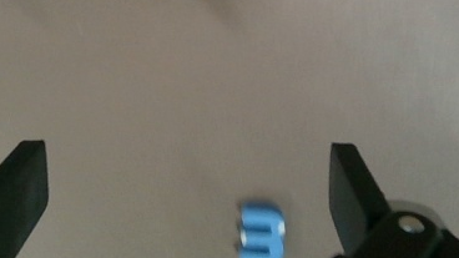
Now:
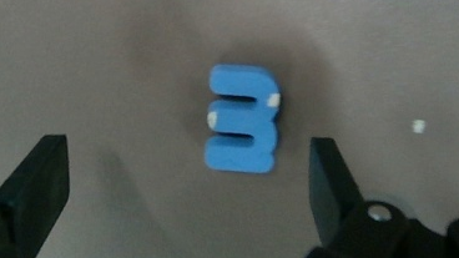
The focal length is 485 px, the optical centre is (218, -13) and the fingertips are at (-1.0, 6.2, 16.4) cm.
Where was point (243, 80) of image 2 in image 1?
[262, 217]
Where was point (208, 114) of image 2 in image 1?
[241, 238]
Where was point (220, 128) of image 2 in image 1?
[248, 246]
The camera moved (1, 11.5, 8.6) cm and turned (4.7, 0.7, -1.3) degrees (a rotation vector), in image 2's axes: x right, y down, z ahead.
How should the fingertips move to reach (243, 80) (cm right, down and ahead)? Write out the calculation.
Match in image 1: (262, 217)
Lens distortion: small
With the camera's turn undone = (262, 217) rotated by (-4.7, -0.7, 1.3) degrees = (252, 268)
Parallax in y = 268 - 80 = 188 px
Pixels from centre = 268 - (-13) = 281 px
Depth = (focal length * move down - pixels from centre * move ahead) / parallax = (485 * 11.5 - 281 * 8.6) / 188 = (5577.5 - 2416.6) / 188 = 3160.9 / 188 = 16.8 cm
Right of the camera = (x - centre x) * depth / focal length = (243 - 218) * 16.8 / 485 = 0.9 cm
Down from the camera = (y - centre y) * depth / focal length = (80 - (-13)) * 16.8 / 485 = 3.2 cm
From the fingertips = (right, down, depth) - fingertips = (0.9, 3.2, 16.8) - (-1.0, 6.2, 16.4) = (1.9, -3.0, 0.4) cm
Between the fingers? no
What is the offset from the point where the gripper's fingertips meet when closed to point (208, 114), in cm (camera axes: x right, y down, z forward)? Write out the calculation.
Match in image 1: (241, 238)
Lens distortion: small
With the camera's turn undone = (241, 238) rotated by (-4.7, -0.7, 1.3) degrees = (230, 291)
Parallax in y = 291 - 114 = 177 px
Pixels from centre = 291 - (-13) = 304 px
Depth = (focal length * move down - pixels from centre * move ahead) / parallax = (485 * 11.5 - 304 * 8.6) / 177 = (5577.5 - 2614.4) / 177 = 2963.1 / 177 = 16.7 cm
Right of the camera = (x - centre x) * depth / focal length = (208 - 218) * 16.7 / 485 = -0.3 cm
Down from the camera = (y - centre y) * depth / focal length = (114 - (-13)) * 16.7 / 485 = 4.4 cm
From the fingertips = (right, down, depth) - fingertips = (-0.3, 4.4, 16.7) - (-1.0, 6.2, 16.4) = (0.7, -1.8, 0.3) cm
Between the fingers? maybe
